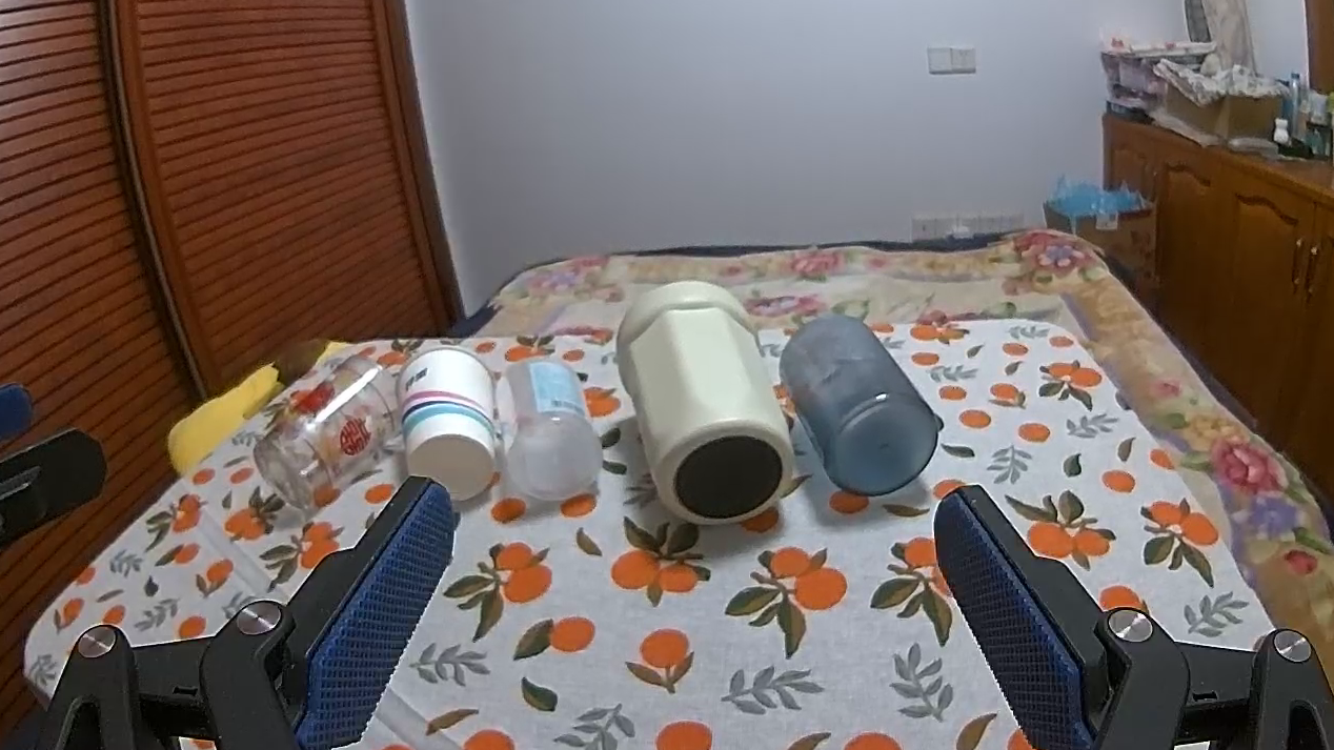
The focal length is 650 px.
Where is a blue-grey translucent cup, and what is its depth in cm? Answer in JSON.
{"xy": [866, 418], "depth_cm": 30.9}
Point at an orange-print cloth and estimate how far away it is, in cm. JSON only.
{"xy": [649, 741], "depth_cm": 20.5}
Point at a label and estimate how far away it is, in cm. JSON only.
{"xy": [556, 389], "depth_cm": 36.8}
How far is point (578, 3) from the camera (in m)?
2.114
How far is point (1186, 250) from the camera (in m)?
1.471
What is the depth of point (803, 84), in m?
2.129
